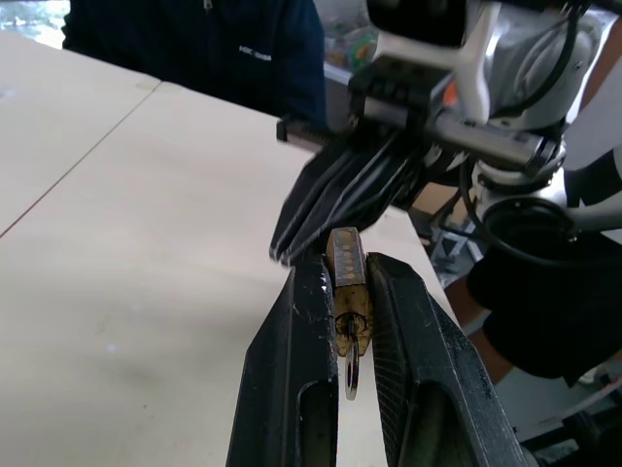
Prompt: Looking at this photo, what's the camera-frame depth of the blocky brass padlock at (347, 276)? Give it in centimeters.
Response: 8.9 centimeters.

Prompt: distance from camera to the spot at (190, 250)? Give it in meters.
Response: 0.302 meters.

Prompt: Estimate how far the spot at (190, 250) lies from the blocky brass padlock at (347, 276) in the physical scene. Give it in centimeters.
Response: 23.7 centimeters.

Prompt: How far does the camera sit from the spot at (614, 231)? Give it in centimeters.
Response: 27.8 centimeters.

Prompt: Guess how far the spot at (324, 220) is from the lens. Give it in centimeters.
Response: 12.9 centimeters.

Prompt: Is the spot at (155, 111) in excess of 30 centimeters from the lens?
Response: Yep.

